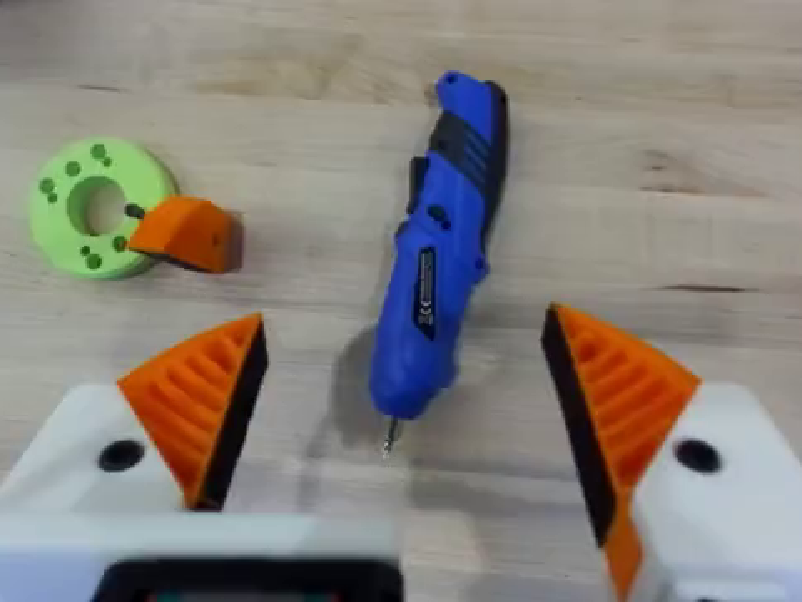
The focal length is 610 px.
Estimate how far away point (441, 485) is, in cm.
37.1
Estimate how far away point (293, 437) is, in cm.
37.8
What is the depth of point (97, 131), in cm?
40.2
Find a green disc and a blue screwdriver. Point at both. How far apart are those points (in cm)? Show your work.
Green disc: pixel (101, 161), depth ≈ 38.2 cm
Blue screwdriver: pixel (460, 173), depth ≈ 34.9 cm
Offset in the image plane ≈ 22.1 cm
Depth offset = 38.2 - 34.9 = 3.3 cm
Total distance = √(offset in the image plane² + depth offset²) = √(22.1² + 3.3²) = 22.3 cm
